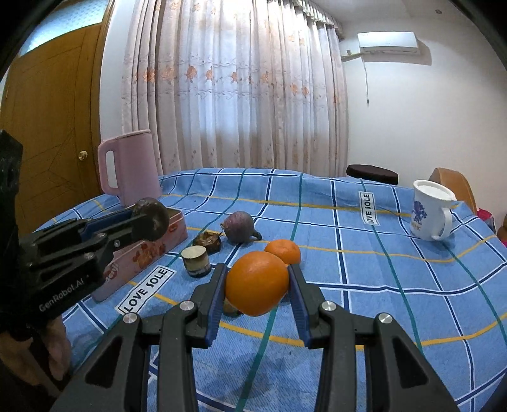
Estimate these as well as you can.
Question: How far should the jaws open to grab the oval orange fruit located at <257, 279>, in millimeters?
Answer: 33

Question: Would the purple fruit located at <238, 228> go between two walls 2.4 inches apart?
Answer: Yes.

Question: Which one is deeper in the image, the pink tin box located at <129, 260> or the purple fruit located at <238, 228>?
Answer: purple fruit

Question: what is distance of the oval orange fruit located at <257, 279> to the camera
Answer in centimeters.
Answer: 9.7

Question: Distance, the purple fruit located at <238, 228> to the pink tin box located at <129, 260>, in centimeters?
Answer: 16.5

